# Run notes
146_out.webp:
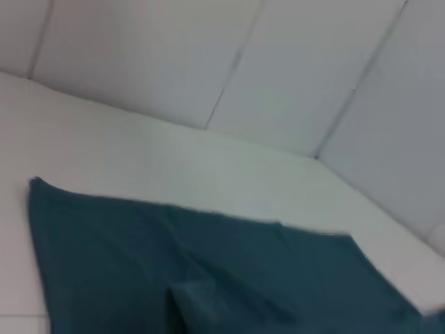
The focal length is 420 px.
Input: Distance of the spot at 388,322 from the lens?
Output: 551 millimetres
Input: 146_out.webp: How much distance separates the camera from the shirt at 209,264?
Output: 500 millimetres
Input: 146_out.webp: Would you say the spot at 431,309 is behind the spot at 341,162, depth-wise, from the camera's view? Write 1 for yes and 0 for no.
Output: 0
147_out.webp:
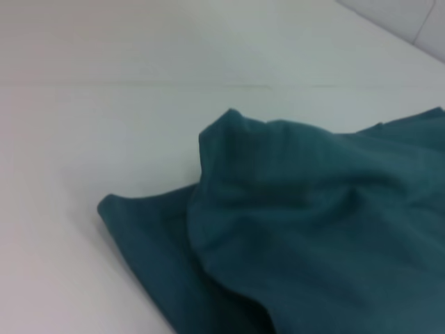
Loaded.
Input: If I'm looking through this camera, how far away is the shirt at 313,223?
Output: 313 millimetres
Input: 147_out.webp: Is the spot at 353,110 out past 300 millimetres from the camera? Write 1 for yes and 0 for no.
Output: 1
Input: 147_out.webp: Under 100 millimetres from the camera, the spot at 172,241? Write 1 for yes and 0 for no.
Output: 0
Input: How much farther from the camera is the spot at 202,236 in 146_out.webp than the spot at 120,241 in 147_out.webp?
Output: 296 millimetres
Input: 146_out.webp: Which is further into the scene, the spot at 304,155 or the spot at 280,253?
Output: The spot at 304,155
